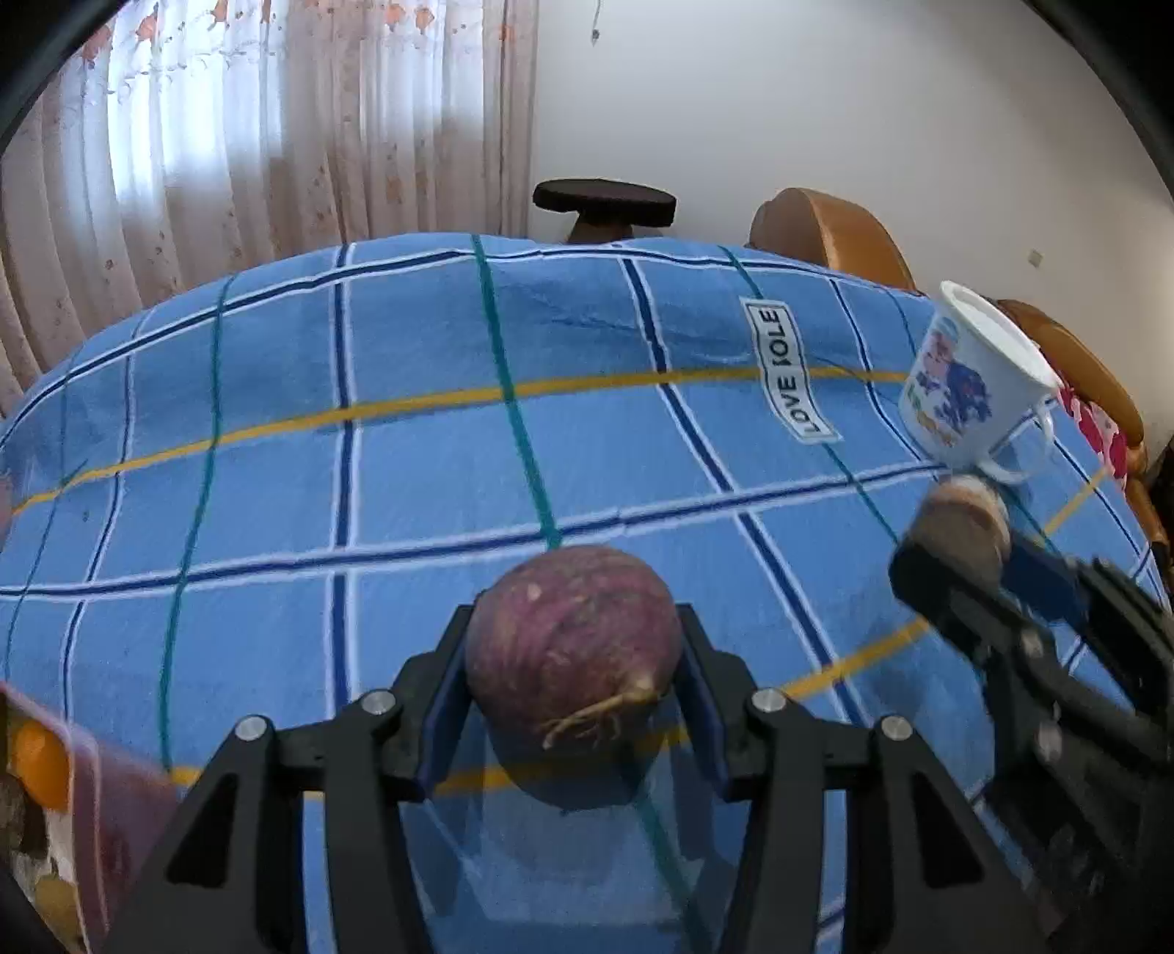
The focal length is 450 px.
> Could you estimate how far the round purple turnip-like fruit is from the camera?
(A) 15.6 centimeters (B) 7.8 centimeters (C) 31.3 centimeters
(B) 7.8 centimeters
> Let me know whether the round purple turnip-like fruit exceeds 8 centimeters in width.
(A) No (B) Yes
(A) No
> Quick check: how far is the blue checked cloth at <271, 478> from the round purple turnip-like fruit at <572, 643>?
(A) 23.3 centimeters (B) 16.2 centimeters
(B) 16.2 centimeters
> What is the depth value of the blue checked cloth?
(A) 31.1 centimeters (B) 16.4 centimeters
(B) 16.4 centimeters
